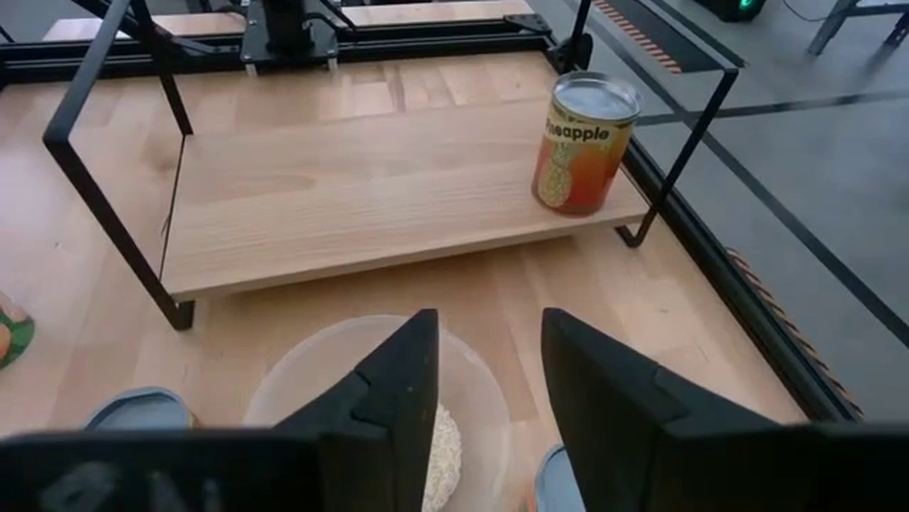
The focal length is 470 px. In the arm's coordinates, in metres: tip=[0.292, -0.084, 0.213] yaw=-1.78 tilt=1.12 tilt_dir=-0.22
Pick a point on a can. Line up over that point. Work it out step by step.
Can: at (594, 105)
Where the gripper would land: below the picture
Error right in the picture ≈ 0.095 m
Error up in the picture ≈ 0.257 m
Picture right, in the arm's axes = (cos(yaw), sin(yaw)) = (cos(-1.78), sin(-1.78)) = (-0.208, -0.978)
Picture up, in the arm's axes = (-sin(yaw), cos(yaw)) = (0.978, -0.208)
Move = error right × picture right + error up × picture up = 0.095 × (-0.208, -0.978) + 0.257 × (0.978, -0.208) = (0.232, -0.146) m
New position = tip + move = (0.292, -0.084) + (0.232, -0.146) = (0.524, -0.230) m
Length of the move = √(0.232² + (-0.146)²) = 0.274 m
Already lined up (within 0.02 m)? 0.274 ≥ 0.02, so no
